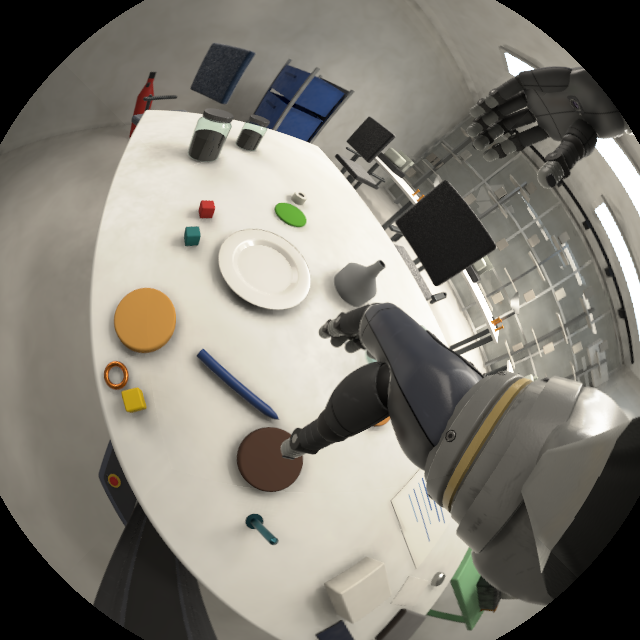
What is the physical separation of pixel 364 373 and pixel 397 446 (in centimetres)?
44.3

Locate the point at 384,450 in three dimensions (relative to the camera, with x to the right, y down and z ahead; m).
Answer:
(0.137, 0.277, 0.396)

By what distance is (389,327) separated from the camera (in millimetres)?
109

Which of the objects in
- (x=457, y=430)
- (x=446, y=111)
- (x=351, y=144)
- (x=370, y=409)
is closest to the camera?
(x=457, y=430)

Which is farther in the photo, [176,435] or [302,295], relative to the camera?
[302,295]

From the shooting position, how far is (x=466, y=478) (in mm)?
40

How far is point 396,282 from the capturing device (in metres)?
0.74

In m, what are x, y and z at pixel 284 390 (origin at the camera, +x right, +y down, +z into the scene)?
(-0.057, 0.114, 0.341)

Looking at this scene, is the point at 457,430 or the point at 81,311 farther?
the point at 81,311

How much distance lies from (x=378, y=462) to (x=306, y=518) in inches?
7.47

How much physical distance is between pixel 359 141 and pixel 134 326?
250.7 centimetres

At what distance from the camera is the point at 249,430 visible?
280mm

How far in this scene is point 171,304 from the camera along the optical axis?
0.27m

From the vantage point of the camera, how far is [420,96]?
6.805ft

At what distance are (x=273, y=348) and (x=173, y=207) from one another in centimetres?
36.9

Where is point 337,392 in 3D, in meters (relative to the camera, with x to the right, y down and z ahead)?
(0.009, 0.036, 0.106)

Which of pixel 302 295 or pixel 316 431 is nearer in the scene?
pixel 316 431

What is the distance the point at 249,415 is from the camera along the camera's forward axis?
290mm

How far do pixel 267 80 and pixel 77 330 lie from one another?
10.277ft

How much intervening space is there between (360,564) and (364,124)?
291.8cm

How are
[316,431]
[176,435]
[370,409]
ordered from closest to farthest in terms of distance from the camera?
1. [370,409]
2. [316,431]
3. [176,435]

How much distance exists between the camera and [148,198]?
1.048 ft

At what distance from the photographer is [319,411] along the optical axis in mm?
359
